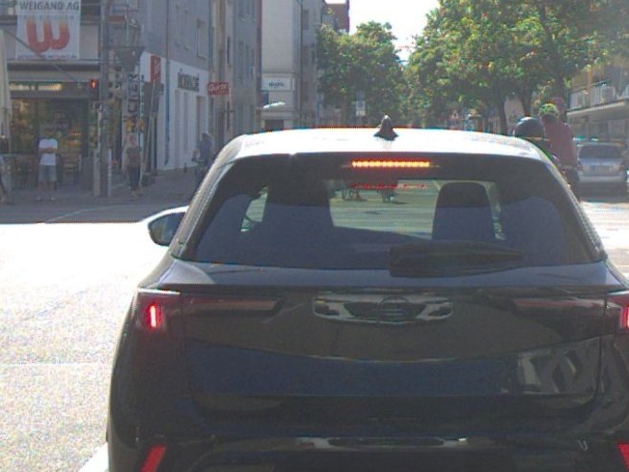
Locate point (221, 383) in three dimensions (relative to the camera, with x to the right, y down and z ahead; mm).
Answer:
(-267, 407, 4593)

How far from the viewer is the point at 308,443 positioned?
4612 mm

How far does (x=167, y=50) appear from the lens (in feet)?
170

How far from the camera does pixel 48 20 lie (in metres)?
44.6

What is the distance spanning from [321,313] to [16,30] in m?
42.7

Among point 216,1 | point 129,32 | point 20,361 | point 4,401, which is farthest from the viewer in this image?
point 216,1

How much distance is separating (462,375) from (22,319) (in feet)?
31.0

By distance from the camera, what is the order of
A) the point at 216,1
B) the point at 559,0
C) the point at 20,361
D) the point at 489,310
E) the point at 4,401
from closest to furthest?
1. the point at 489,310
2. the point at 4,401
3. the point at 20,361
4. the point at 559,0
5. the point at 216,1

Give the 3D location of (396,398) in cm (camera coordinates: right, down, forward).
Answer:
(23, 44, 449)

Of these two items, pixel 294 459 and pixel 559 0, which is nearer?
pixel 294 459

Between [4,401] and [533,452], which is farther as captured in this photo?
[4,401]

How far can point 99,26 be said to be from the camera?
150 feet

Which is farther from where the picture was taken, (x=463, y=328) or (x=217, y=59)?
(x=217, y=59)

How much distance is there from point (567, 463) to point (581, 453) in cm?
13

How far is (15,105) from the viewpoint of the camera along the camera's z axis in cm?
5014

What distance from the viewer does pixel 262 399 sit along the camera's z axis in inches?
186

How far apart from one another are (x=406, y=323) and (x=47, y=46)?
4131cm

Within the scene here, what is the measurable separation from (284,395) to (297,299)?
0.27 metres

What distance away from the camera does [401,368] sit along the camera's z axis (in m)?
4.54

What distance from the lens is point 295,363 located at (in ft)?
15.0

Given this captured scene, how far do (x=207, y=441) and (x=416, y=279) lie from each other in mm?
769

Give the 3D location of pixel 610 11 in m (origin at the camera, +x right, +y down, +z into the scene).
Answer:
(10.12, -7.31, 52.49)

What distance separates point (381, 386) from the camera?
14.9ft
